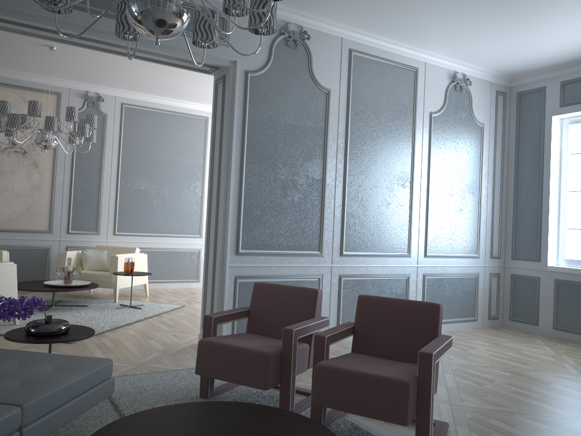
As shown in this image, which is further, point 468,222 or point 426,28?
point 468,222

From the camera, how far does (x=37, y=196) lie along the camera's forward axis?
21.1 feet

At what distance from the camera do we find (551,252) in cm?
519

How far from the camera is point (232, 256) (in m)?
3.86

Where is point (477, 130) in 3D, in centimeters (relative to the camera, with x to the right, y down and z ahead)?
(199, -83, 535)

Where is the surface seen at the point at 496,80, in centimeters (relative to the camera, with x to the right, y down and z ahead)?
(225, -140, 550)

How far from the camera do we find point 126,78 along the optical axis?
250 inches

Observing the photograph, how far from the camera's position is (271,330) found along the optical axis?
298cm

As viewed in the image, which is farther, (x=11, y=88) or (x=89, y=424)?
(x=11, y=88)

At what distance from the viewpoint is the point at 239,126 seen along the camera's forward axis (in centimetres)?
390

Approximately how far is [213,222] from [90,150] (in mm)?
3607

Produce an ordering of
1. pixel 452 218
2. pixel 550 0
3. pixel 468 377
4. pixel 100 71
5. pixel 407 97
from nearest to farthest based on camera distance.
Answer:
pixel 468 377 < pixel 550 0 < pixel 407 97 < pixel 452 218 < pixel 100 71

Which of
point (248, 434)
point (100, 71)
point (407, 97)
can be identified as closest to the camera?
point (248, 434)

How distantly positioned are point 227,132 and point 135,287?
400 centimetres

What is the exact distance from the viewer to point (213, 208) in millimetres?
3977

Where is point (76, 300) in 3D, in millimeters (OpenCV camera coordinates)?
(-2460, 1049, 5778)

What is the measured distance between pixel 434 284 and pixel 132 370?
3025 millimetres

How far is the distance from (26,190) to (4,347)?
3.23 meters

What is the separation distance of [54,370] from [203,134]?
19.3 feet

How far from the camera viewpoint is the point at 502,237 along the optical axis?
18.2 feet

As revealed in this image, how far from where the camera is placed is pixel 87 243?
674 cm

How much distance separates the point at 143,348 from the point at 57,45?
3.36m
